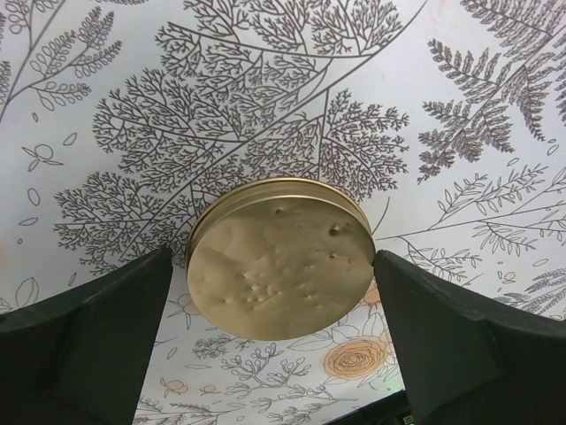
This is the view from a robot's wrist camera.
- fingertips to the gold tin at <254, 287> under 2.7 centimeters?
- Yes
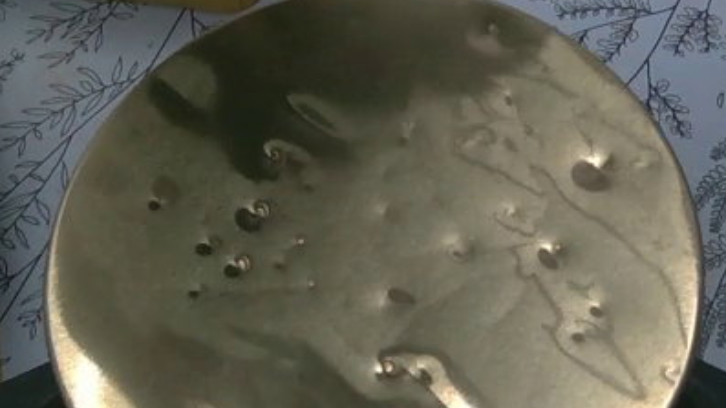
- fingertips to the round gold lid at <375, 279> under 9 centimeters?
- Yes
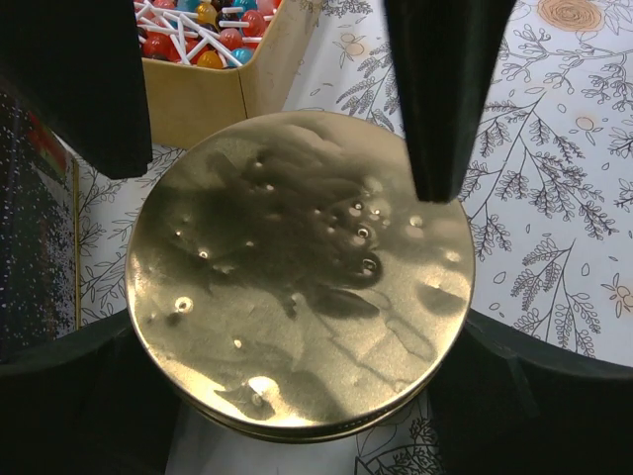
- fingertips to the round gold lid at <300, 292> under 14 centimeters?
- Yes
